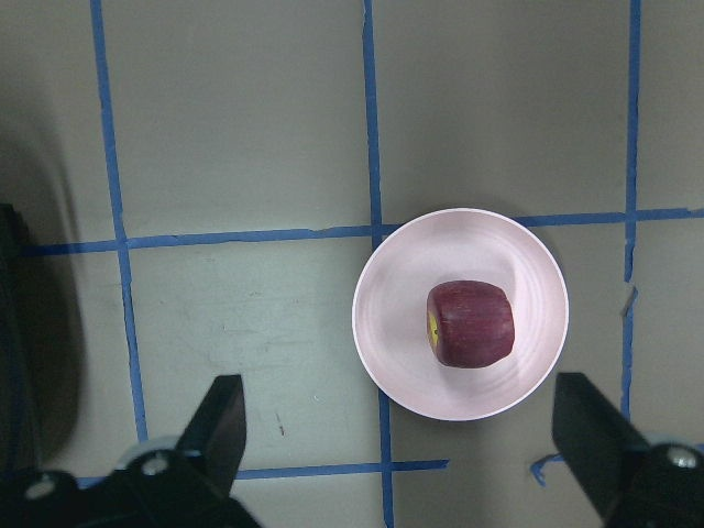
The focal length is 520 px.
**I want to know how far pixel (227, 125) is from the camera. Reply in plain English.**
Pixel (227, 125) sits about 46.6cm away.

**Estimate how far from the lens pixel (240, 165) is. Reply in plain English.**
It's 47.1cm away.

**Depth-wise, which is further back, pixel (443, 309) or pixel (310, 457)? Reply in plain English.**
Pixel (310, 457) lies farther out.

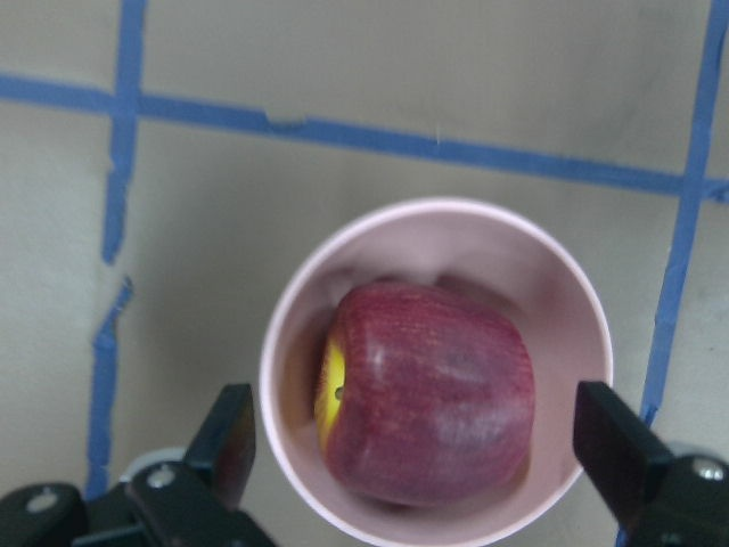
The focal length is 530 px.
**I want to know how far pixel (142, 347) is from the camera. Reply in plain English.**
Pixel (142, 347) sits about 21.9cm away.

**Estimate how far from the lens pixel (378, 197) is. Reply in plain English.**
It's 22.3cm away.

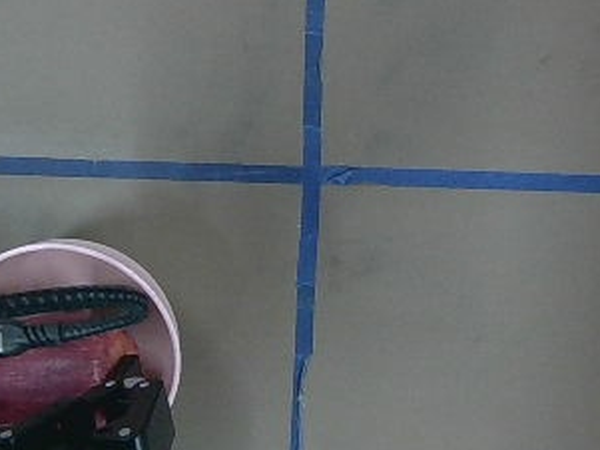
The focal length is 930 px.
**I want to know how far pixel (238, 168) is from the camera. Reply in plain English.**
Pixel (238, 168) sits about 50.2cm away.

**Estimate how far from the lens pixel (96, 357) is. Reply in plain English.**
It's 42.5cm away.

